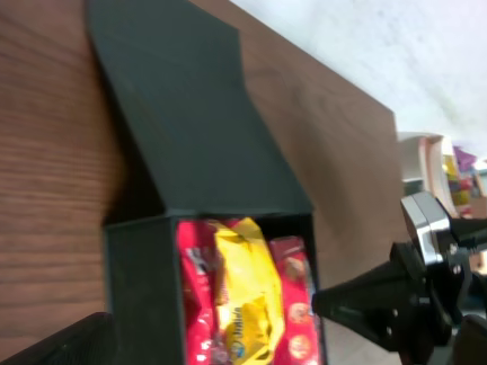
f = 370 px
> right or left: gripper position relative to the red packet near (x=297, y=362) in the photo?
left
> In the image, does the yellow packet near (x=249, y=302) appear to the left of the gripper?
yes
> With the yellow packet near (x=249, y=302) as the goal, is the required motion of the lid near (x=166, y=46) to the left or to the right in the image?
right
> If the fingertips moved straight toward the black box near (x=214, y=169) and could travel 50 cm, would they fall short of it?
no
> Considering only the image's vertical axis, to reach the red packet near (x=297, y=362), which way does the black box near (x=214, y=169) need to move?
down
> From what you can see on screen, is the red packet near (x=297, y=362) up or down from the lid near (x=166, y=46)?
down
